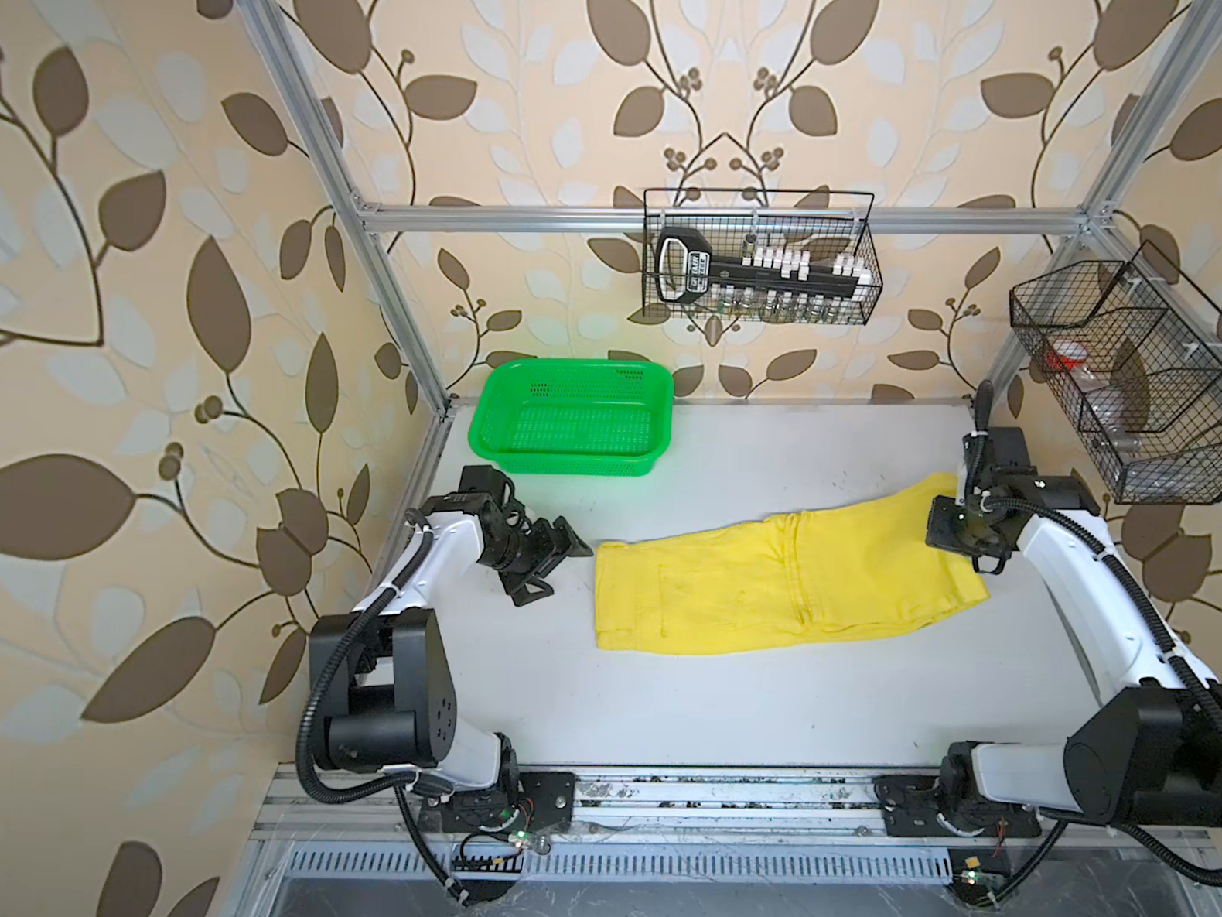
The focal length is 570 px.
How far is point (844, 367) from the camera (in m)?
1.199
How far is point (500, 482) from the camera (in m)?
0.769
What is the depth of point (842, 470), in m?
1.114
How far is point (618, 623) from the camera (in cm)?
90.5
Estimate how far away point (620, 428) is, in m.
1.183
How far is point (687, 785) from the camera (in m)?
0.782
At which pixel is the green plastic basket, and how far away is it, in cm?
(536, 415), 120.5 cm
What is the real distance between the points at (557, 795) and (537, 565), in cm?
30.3
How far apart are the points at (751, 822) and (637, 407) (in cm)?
77.9
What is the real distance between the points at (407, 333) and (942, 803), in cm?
116.8
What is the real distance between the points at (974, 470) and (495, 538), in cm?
57.4
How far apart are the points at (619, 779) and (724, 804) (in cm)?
14.6
